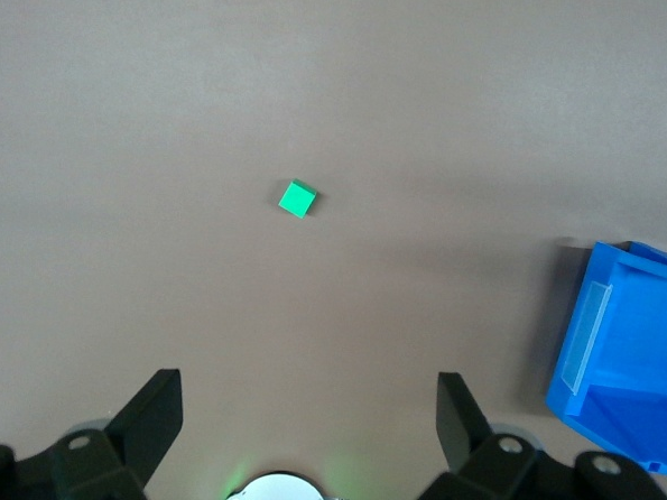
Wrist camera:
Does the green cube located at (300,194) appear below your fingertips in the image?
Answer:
No.
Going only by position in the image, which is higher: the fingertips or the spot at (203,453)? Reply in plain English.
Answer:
In the image, the fingertips appear higher than the spot at (203,453).
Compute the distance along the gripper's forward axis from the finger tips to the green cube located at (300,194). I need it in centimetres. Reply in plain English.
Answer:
Looking down the gripper's axis, the fingertips are behind the green cube located at (300,194) by 40.0 centimetres.
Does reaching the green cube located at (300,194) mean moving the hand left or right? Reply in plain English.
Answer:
To center on the green cube located at (300,194), the arm must translate left.
